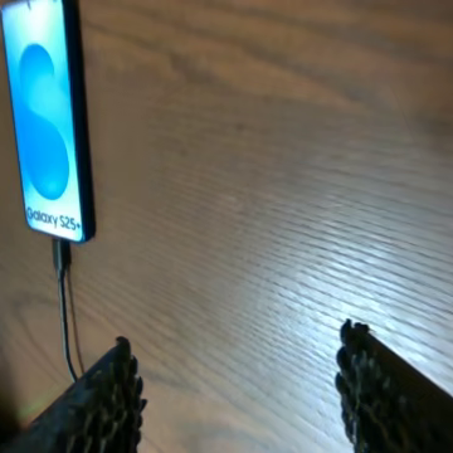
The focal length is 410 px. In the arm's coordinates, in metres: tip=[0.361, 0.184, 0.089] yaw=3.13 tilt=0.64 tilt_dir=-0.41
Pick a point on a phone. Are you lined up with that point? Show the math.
Phone: pixel (40, 20)
Spot straight below the gripper: (359, 269)
Error right in the image ~ -0.198 m
Error up in the image ~ 0.128 m
Image right, in the arm's axes = (cos(yaw), sin(yaw)) = (cos(3.13), sin(3.13)) = (-1.000, 0.012)
Image up, in the arm's axes = (-sin(yaw), cos(yaw)) = (-0.012, -1.000)
Move = error right * image right + error up * image up = -0.198 * (-1.000, 0.012) + 0.128 * (-0.012, -1.000) = (0.196, -0.130) m
Goal = tip + move = (0.361, 0.184) + (0.196, -0.130) = (0.557, 0.054) m
Length of the move = sqrt(0.196**2 + (-0.130)**2) = 0.235 m
Lined up (within 0.02 m)? 0.235 >= 0.02, so no
